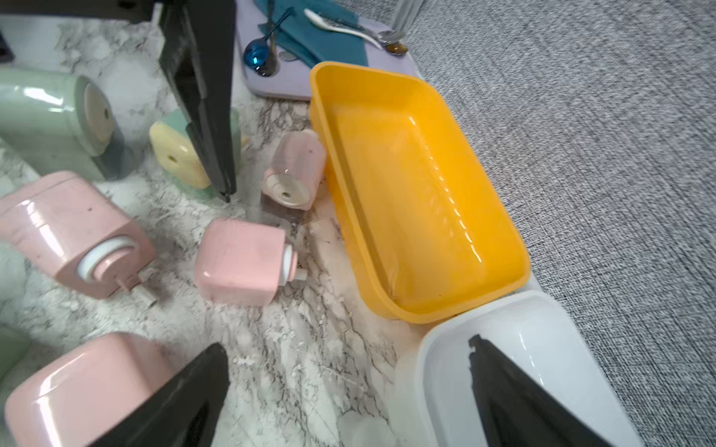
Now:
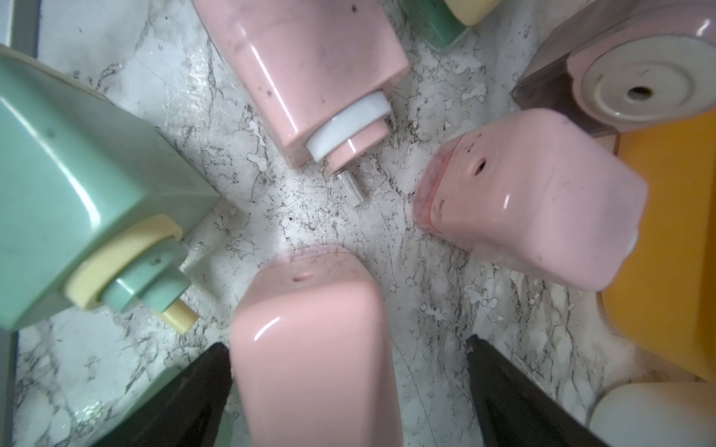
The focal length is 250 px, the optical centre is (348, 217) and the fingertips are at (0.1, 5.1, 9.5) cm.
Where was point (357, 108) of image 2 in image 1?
[102, 246]
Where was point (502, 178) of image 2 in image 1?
[200, 253]
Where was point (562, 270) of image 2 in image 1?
[250, 285]
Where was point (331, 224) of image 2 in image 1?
[141, 328]
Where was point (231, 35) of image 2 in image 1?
[15, 237]
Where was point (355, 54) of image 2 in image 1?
[92, 225]
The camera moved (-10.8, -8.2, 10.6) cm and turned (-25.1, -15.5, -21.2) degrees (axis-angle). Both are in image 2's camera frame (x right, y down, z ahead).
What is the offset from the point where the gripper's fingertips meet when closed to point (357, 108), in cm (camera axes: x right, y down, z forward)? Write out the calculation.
Match in image 1: (102, 246)
Lens distortion: small
Without the rotation = (102, 246) rotated by (25.1, 15.5, 21.2) degrees = (214, 67)
Parallax in x = 214 − 357 = -143 px
Pixels from centre = 214 − 348 = -134 px
Depth = (focal length × move right − pixels from centre × move ahead) ÷ parallax = (250 × (-10.8) − (-134) × 10.6) ÷ (-143) = (-2700 − (-1420.4)) ÷ (-143) = -1279.6 ÷ (-143) = 8.9 cm
Right of the camera ≈ 0.3 cm
Down from the camera ≈ -3.6 cm
From the fingertips = (right, down, depth) − fingertips = (0.3, -3.6, 8.9) − (0.1, 5.1, 9.5) = (0.2, -8.7, -0.6) cm
Between the fingers? no
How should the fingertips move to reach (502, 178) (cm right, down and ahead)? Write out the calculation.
Match in image 1: (200, 253)
Lens distortion: small
Without the rotation = (200, 253) rotated by (25.1, 15.5, 21.2) degrees = (290, 102)
Parallax in x = 290 − 502 = -212 px
Pixels from centre = 290 − 348 = -58 px
Depth = (focal length × move right − pixels from centre × move ahead) ÷ parallax = (250 × (-10.8) − (-58) × 10.6) ÷ (-212) = (-2700 − (-614.8)) ÷ (-212) = -2085.2 ÷ (-212) = 9.8 cm
Right of the camera = (x − centre x) × depth ÷ focal length = (502 − 348) × 9.8 ÷ 250 = 6.0 cm
Down from the camera = (y − centre y) × depth ÷ focal length = (178 − 217) × 9.8 ÷ 250 = -1.5 cm
From the fingertips = (right, down, depth) − fingertips = (6.0, -1.5, 9.8) − (0.1, 5.1, 9.5) = (5.9, -6.6, 0.3) cm
Between the fingers? no
